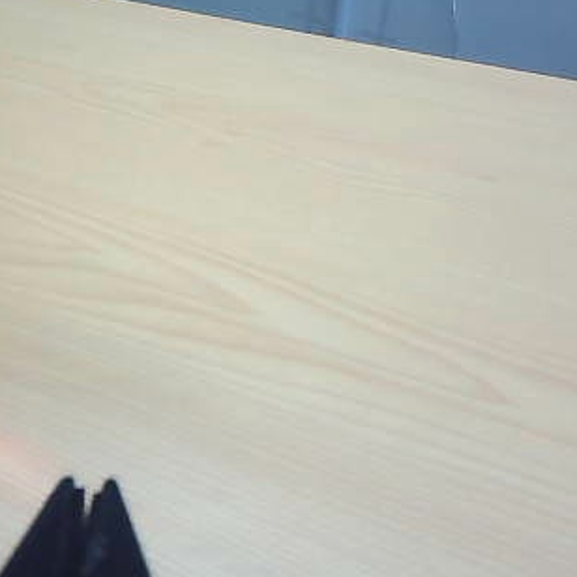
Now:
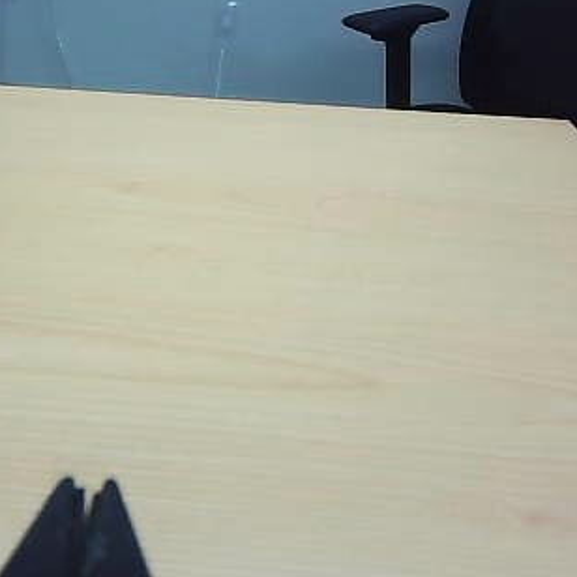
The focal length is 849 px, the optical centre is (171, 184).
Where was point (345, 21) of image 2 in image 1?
out of view
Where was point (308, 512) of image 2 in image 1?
out of view
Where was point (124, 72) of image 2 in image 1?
[521, 40]
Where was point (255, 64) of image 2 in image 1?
out of view
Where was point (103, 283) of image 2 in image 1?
out of view
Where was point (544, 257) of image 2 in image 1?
out of view
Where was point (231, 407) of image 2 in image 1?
out of view
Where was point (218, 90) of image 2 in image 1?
out of view
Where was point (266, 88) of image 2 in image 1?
out of view
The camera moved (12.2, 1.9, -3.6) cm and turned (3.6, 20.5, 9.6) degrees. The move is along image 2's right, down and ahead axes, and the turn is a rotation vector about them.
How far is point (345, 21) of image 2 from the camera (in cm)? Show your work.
Match in image 1: out of view, so can't triangulate
Depth ~ 165.0 cm
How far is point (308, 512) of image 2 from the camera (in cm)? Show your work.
Match in image 1: out of view, so can't triangulate
Depth ~ 32.4 cm
